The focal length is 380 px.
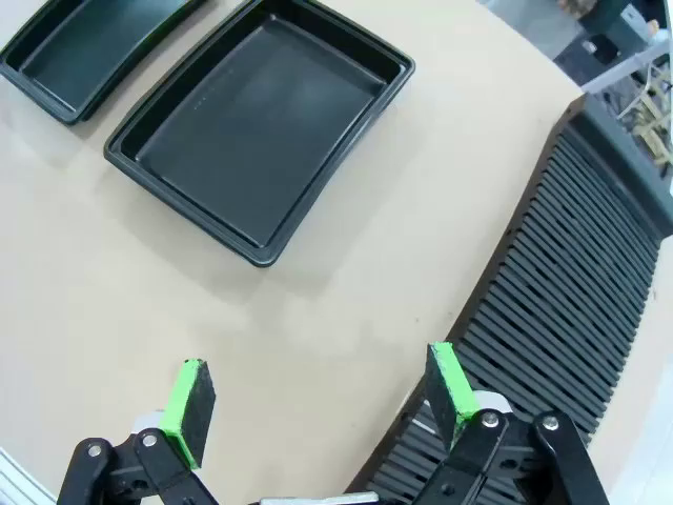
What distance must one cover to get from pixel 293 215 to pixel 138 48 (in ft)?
0.57

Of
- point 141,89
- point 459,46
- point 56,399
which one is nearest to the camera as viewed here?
point 56,399

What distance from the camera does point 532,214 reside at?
271 mm

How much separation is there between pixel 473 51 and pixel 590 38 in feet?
5.71

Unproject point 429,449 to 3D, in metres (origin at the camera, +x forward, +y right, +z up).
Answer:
(0.231, 0.062, -0.129)

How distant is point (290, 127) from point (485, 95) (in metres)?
0.18

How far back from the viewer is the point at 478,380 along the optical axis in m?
0.25

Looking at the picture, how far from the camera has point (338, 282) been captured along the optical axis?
0.26 metres

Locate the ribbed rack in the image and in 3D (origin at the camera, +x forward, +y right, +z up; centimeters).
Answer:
[567, 283], at (27.1, 18.6, -1.9)

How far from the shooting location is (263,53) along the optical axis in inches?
10.45

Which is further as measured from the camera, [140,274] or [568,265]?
[568,265]

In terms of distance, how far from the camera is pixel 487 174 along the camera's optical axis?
0.956 feet

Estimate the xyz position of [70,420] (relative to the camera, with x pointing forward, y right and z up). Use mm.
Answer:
(206, -189, -114)

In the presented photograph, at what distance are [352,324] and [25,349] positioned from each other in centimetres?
24.3

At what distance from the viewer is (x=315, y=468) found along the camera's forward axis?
0.774 feet

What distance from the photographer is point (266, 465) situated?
0.755 feet

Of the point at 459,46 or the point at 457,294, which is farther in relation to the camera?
the point at 459,46

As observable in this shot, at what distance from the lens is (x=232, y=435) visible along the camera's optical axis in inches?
9.01
